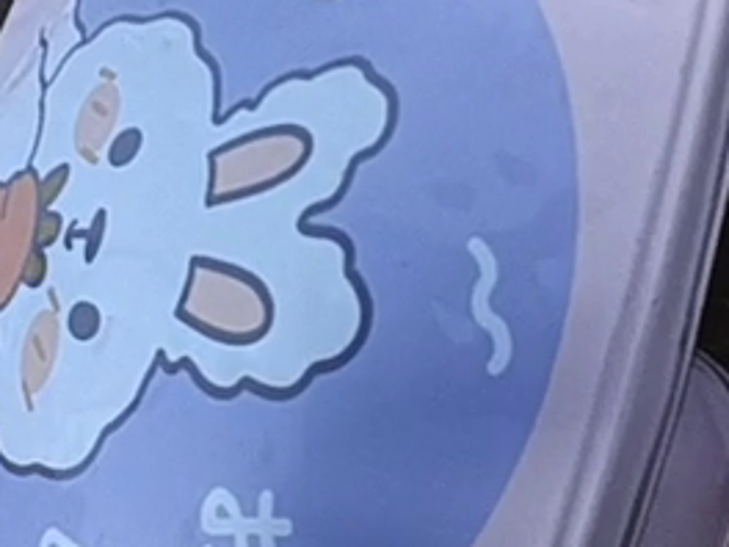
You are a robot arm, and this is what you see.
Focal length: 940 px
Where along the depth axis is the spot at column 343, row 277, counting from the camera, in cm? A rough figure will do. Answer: 12 centimetres.
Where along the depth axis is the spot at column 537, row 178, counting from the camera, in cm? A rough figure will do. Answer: 11 centimetres.
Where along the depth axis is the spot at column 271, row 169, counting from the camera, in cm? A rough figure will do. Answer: 14 centimetres.
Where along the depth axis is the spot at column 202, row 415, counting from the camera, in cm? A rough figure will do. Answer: 13 centimetres.
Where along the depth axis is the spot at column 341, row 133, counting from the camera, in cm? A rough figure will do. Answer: 13 centimetres.
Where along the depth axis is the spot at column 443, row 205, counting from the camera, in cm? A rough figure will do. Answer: 12 centimetres.
